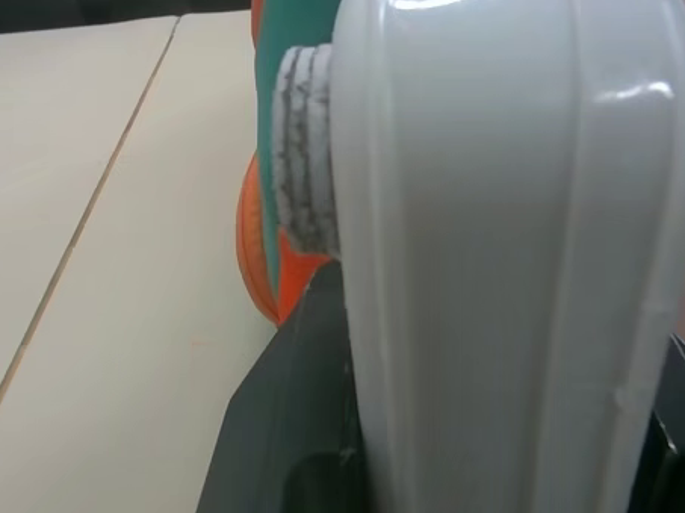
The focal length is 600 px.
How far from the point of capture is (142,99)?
1.667ft

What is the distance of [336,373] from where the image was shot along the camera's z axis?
66 millimetres

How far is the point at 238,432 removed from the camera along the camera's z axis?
2.47 inches

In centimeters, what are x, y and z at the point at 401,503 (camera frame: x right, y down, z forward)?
(0.6, 2.5, 6.1)

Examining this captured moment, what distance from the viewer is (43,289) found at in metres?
0.36

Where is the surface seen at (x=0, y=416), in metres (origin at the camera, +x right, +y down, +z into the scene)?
(-0.164, 0.077, 0.302)

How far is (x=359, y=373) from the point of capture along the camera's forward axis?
60mm

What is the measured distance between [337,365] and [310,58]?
0.03 meters

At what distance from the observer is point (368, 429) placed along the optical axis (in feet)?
0.20

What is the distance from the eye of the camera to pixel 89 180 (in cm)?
42.6

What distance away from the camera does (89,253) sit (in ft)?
1.23

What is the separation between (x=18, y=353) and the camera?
0.33 meters

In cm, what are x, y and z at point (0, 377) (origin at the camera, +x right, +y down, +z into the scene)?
(-17.3, 6.1, 31.8)
